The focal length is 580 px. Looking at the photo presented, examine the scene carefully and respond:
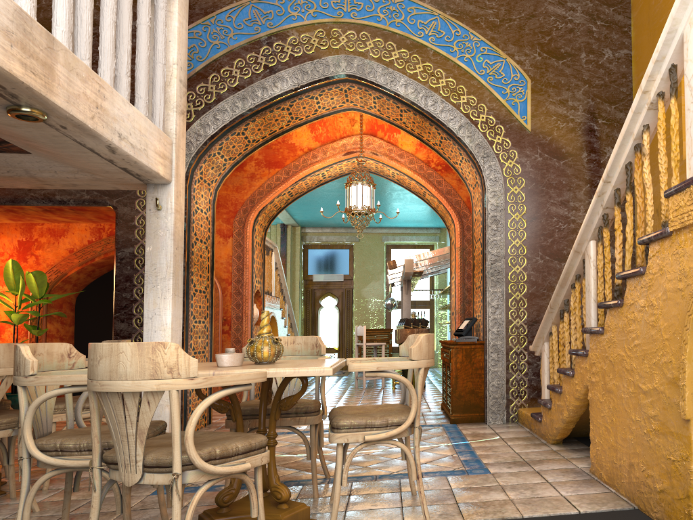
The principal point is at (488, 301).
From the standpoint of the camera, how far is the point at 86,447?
298cm

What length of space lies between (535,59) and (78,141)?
5529mm

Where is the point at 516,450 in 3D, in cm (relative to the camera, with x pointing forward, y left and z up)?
(563, -33, -146)

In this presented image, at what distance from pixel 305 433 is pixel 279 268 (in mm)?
6980

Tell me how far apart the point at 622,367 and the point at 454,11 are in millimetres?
5634

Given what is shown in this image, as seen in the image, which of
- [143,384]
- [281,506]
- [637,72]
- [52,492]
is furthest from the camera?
[637,72]

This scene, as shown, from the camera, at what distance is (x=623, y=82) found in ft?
25.7

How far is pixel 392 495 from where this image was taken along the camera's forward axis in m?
4.19

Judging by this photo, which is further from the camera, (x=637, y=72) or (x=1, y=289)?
(x=1, y=289)

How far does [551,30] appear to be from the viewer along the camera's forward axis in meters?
7.69

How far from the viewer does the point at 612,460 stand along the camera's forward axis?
4233 millimetres

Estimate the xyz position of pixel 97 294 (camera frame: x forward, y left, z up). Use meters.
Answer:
(10.30, 6.93, 0.12)

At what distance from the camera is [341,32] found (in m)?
7.23

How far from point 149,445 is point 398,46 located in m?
6.03

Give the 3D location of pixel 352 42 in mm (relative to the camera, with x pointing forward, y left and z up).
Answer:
(7249, 1732, 3256)

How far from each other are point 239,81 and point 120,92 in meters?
3.23

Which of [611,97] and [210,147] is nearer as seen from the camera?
[210,147]

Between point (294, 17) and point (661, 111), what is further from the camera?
point (294, 17)

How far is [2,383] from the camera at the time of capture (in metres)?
3.87

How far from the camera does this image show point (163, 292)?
4.78 metres

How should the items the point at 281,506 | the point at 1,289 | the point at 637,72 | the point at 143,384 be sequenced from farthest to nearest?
the point at 1,289
the point at 637,72
the point at 281,506
the point at 143,384

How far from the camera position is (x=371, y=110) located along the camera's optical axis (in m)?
8.12

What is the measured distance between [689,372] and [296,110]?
646cm
